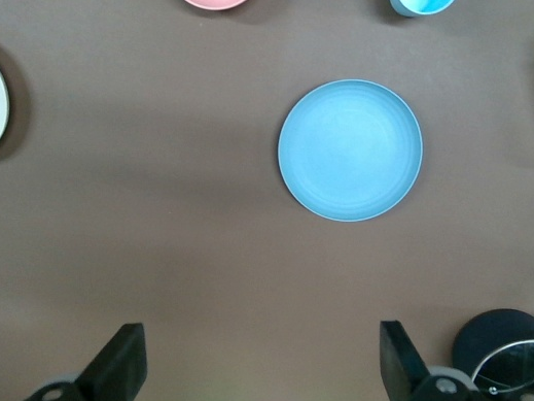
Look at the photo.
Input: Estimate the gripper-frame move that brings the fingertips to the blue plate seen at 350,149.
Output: right 10.0 cm; up 5.8 cm; forward 41.5 cm
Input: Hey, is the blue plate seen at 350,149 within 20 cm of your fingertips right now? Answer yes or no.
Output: no
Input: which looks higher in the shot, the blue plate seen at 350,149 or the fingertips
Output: the blue plate seen at 350,149
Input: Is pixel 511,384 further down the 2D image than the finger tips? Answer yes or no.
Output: yes
